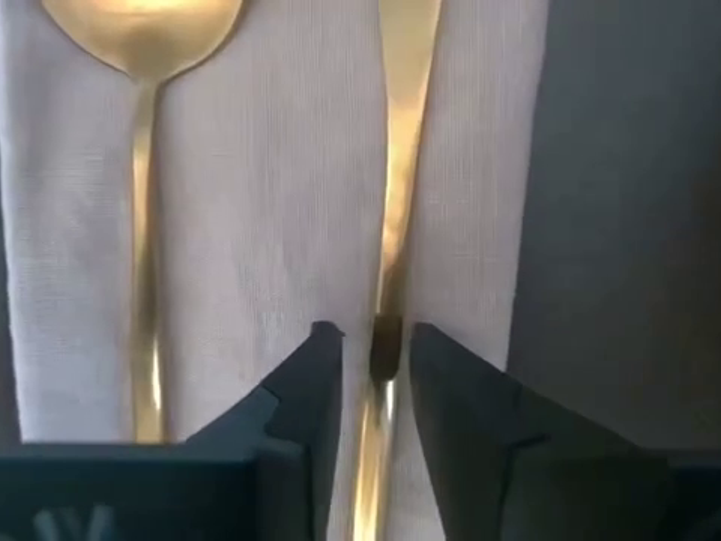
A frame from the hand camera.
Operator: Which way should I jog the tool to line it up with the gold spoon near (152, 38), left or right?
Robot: left
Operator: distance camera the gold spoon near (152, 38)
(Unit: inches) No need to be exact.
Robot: 4
